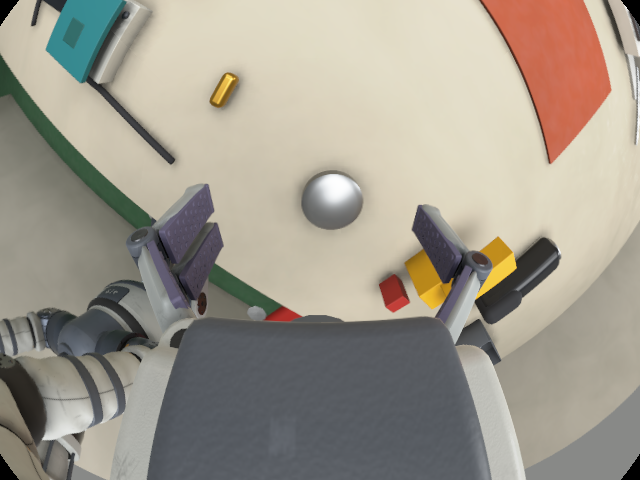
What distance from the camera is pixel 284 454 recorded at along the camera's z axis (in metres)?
0.012

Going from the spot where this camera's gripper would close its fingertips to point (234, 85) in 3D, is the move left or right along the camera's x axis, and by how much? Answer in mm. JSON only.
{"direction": "left", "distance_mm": 104}

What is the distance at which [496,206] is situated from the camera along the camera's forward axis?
358 mm

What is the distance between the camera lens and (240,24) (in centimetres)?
19.2

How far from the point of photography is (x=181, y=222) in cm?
9.2

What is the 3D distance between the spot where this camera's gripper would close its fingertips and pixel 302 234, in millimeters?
252

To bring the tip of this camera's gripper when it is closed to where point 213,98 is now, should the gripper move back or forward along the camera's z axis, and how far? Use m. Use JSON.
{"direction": "forward", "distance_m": 0.100}

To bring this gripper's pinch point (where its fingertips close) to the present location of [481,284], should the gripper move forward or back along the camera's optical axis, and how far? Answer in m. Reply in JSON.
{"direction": "back", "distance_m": 0.046}

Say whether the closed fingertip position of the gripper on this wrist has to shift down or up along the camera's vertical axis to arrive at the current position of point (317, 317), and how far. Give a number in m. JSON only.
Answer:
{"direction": "down", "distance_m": 0.023}

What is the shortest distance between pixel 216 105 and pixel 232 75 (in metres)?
0.044

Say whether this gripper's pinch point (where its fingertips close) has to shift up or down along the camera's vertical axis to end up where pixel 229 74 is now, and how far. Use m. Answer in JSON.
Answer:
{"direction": "up", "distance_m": 0.188}

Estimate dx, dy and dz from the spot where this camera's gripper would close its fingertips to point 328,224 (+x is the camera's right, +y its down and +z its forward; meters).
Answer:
(0.015, -0.009, 0.213)

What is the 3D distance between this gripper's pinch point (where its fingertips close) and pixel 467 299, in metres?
0.090

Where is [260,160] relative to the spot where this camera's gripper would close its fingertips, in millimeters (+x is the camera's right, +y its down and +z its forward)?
(-81, -98, 175)

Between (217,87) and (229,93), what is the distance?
18mm

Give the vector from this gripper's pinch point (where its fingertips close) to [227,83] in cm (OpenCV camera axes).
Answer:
(-11.1, -17.7, 9.1)

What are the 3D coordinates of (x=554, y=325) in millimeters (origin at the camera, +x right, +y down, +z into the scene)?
(1853, 676, 1065)

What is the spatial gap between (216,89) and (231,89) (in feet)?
0.064

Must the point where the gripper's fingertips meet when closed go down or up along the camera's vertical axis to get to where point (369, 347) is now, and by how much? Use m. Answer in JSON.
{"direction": "down", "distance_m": 0.025}

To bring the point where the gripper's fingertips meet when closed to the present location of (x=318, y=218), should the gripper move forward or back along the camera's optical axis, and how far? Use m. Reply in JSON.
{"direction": "forward", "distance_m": 0.206}
